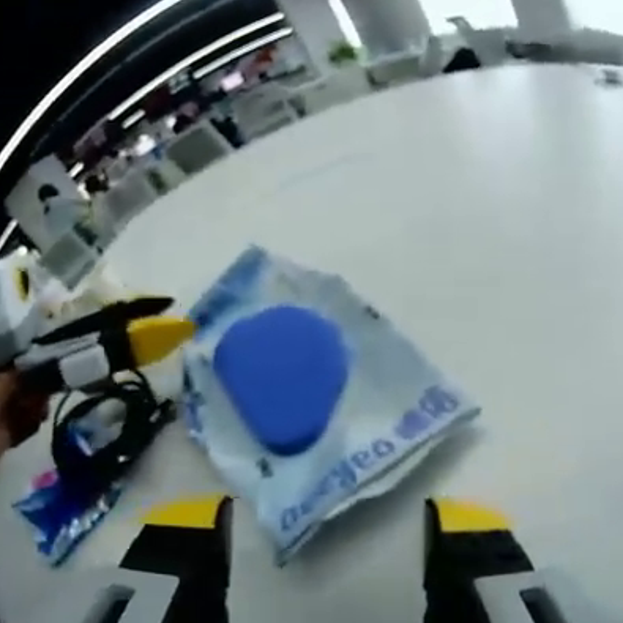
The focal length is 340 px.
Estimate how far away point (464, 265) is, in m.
0.20
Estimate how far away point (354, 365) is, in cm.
17.0
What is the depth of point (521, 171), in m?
0.24
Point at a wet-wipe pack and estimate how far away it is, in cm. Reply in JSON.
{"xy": [395, 409], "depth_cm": 14.4}
